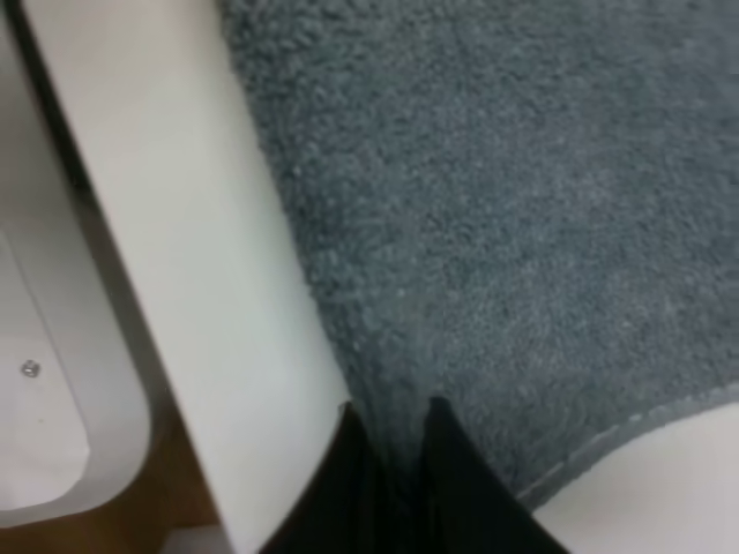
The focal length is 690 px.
Where along the depth axis is the surface at [213, 305], counting from the camera?
A. 35.4 cm
B. 17.6 cm
Answer:
B
Give me the depth of the surface at [16, 99].
A. 45.8 cm
B. 67.2 cm
C. 31.2 cm
Answer:
C
Say the depth of the surface at [314, 436].
A. 18.6 cm
B. 8.8 cm
C. 39.6 cm
D. 4.1 cm
Answer:
A
Which one is farther, camera-wise: the surface at [118, 290] or the surface at [285, 297]?
A. the surface at [285, 297]
B. the surface at [118, 290]
Answer:
B
If I'm looking through this camera, how far away is the surface at [289, 290]?
A. 17.4 cm
B. 2.3 cm
C. 4.6 cm
D. 8.9 cm
Answer:
A
